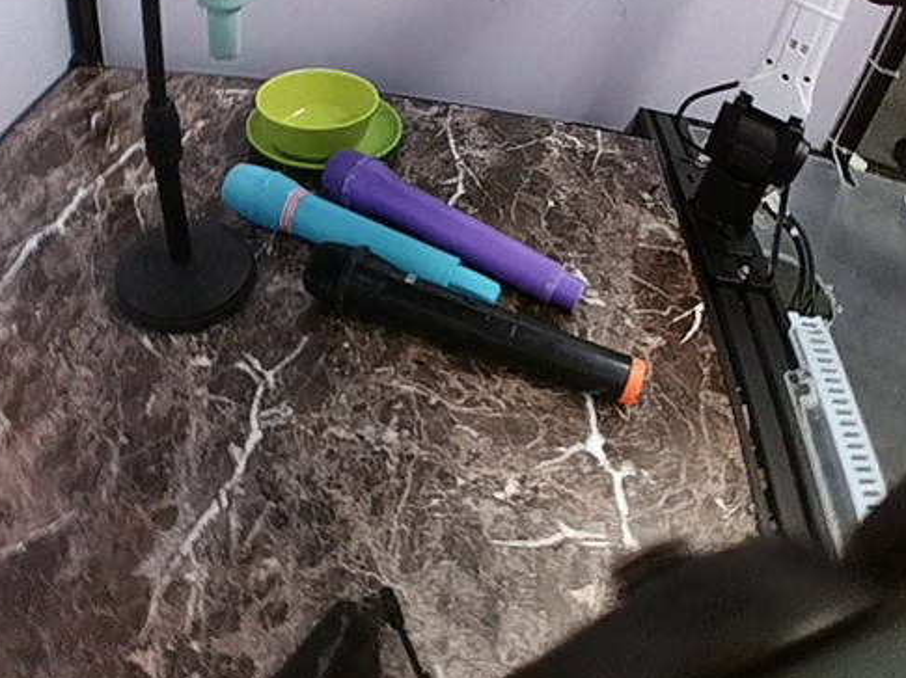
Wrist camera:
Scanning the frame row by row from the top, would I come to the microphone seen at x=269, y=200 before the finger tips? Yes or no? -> Yes.
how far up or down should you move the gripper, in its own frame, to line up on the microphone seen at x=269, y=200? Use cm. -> 4.3 cm down.
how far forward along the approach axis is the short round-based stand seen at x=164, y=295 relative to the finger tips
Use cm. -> 30.7 cm.
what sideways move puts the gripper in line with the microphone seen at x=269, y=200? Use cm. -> 17.7 cm left.
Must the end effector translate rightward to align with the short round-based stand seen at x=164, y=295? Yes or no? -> No.
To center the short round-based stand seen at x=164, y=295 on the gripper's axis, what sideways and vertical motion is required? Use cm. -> 23.2 cm left, then 8.4 cm down.
